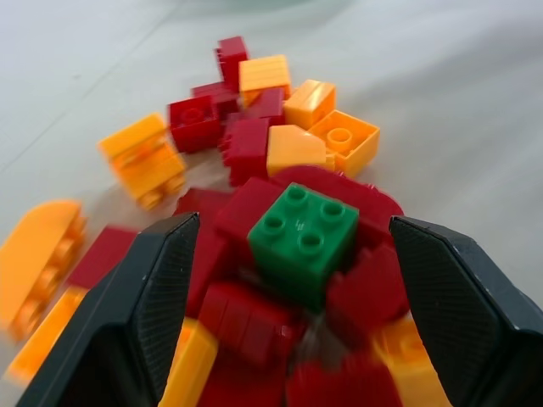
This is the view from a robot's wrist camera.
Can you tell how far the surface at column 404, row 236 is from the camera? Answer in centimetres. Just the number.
9

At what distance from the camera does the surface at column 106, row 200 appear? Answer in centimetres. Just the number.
20

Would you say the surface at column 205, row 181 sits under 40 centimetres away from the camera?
Yes.

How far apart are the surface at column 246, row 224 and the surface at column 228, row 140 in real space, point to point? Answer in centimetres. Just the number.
7

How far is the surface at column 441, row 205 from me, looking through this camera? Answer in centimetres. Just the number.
16

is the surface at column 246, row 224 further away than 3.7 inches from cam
Yes.

